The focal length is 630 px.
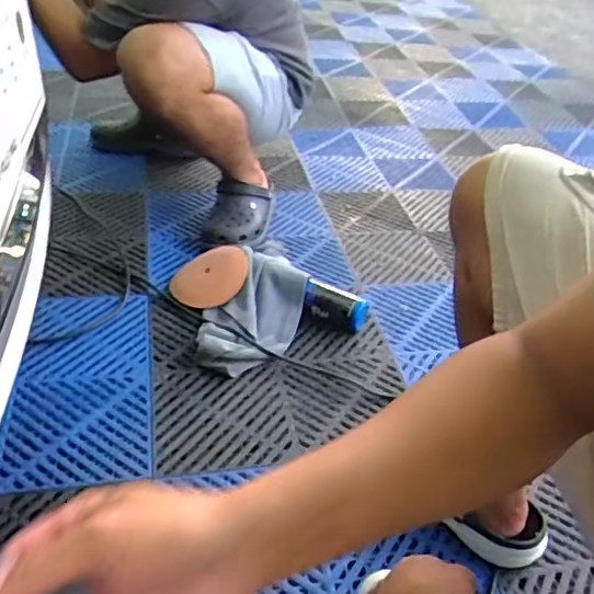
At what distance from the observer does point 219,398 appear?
3.120ft

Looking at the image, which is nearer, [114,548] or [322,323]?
[114,548]

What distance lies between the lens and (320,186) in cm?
150.8

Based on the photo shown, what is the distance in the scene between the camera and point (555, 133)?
6.376ft

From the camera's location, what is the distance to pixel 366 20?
2.508m

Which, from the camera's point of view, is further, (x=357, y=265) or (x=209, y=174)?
(x=209, y=174)

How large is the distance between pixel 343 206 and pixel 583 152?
0.856m

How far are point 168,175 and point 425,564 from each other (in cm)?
117.9

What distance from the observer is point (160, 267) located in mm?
1188

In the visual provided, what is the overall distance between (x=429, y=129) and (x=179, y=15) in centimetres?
105.7

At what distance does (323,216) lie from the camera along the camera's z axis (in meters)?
1.408

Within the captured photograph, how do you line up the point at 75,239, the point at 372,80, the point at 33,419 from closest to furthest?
the point at 33,419 → the point at 75,239 → the point at 372,80

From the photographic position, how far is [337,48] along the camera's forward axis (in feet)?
7.202

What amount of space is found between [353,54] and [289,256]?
119.2 cm

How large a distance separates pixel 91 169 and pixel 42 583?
131.7cm

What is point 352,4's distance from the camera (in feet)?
8.702

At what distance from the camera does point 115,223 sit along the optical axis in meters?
1.279

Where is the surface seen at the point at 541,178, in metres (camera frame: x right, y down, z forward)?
(0.202, -0.098, 0.523)

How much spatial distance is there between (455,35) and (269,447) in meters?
2.239

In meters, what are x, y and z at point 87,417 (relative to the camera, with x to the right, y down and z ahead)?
(-0.298, 0.170, 0.898)

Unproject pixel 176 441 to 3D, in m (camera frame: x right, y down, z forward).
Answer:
(-0.168, 0.202, 0.886)

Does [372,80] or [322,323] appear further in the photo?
[372,80]

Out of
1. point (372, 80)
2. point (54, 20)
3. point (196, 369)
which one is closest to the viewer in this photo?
point (196, 369)
